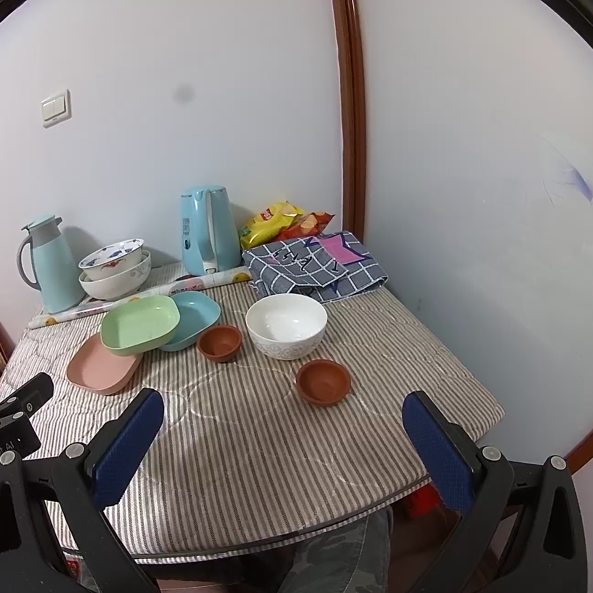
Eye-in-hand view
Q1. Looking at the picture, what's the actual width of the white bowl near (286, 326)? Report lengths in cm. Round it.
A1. about 12 cm

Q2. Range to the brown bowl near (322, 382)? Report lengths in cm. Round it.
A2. about 38 cm

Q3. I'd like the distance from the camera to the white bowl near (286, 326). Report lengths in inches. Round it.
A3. about 18 in

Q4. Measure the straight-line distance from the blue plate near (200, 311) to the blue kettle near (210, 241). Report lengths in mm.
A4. about 146 mm

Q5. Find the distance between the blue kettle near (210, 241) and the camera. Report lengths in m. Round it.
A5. about 0.55 m

